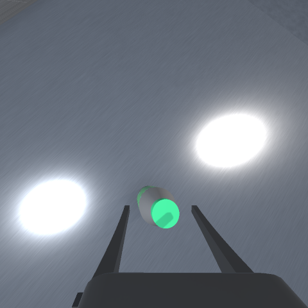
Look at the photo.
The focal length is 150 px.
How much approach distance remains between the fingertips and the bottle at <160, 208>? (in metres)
0.012 m

